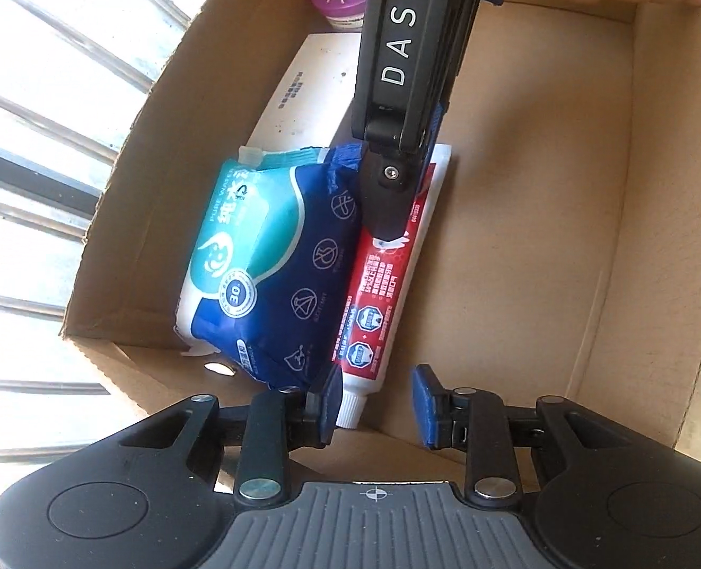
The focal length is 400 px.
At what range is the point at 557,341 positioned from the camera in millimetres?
174

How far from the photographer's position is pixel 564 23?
0.187 m

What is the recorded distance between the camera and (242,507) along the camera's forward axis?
5.9cm

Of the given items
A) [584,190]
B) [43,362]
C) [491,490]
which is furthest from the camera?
[43,362]

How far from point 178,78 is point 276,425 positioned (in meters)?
0.203

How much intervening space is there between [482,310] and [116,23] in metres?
0.610

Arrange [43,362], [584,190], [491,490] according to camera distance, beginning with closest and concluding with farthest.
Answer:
[491,490]
[584,190]
[43,362]

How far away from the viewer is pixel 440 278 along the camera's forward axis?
20.5 centimetres

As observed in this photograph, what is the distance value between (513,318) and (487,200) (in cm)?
6.4

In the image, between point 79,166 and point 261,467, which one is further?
point 79,166

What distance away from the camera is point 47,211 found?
1.452 feet

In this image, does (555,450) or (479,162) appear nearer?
(555,450)

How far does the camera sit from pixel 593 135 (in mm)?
176

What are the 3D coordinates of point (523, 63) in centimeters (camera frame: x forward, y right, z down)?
(19.8, 10.6, -13.8)

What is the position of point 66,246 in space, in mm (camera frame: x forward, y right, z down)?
(476, -431, -57)

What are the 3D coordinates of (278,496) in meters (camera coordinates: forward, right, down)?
(0.061, -0.013, 0.037)

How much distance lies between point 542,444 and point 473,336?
116 mm

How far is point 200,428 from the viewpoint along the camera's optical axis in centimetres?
8.1

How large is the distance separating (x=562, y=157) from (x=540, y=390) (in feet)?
0.409

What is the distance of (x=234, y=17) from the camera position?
0.666ft

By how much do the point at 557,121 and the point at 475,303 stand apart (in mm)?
115

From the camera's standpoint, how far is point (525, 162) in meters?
0.192

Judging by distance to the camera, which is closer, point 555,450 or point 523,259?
point 555,450
